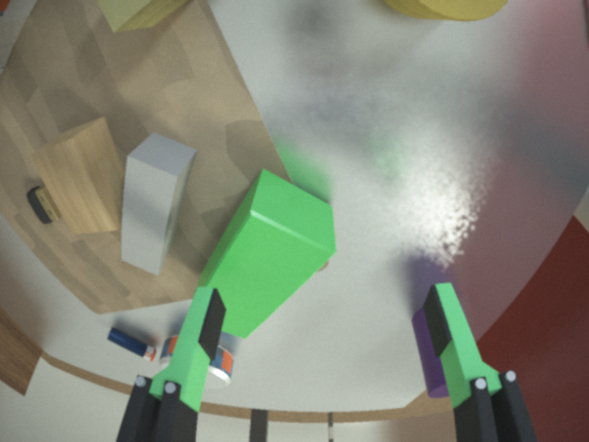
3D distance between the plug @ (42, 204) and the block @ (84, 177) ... 98 millimetres
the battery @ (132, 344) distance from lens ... 297 millimetres
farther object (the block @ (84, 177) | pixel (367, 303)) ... Pixel (367, 303)
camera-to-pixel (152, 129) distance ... 142 millimetres
